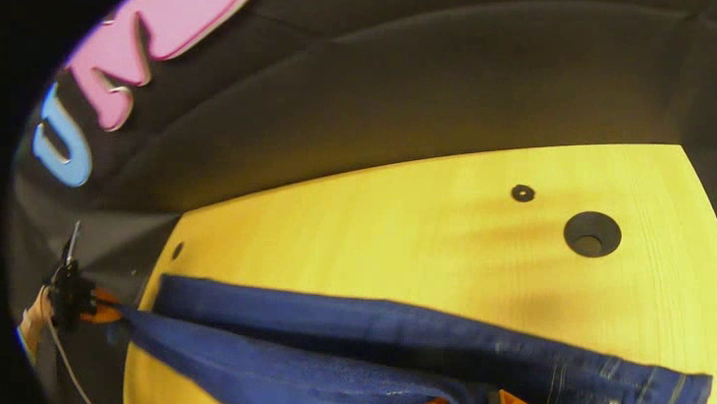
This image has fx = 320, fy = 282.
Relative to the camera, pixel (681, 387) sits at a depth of 3 in.
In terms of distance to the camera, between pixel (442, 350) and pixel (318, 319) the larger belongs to pixel (318, 319).
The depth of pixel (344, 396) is 6 in.
